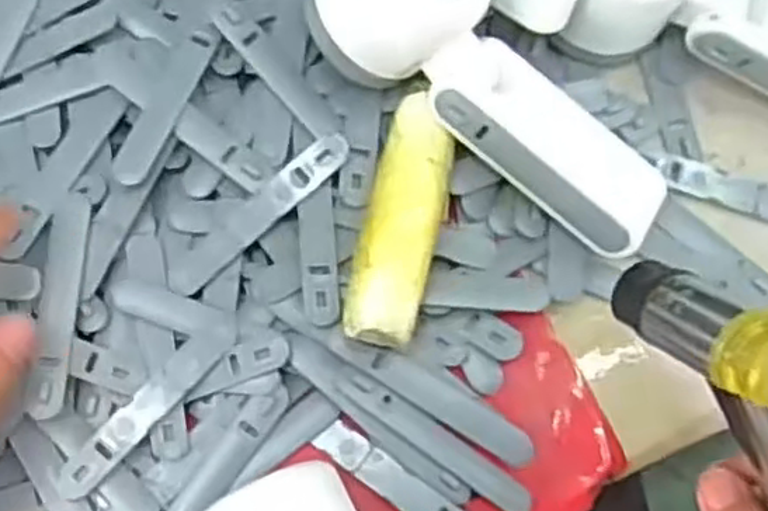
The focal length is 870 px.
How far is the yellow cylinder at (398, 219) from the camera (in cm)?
36.0
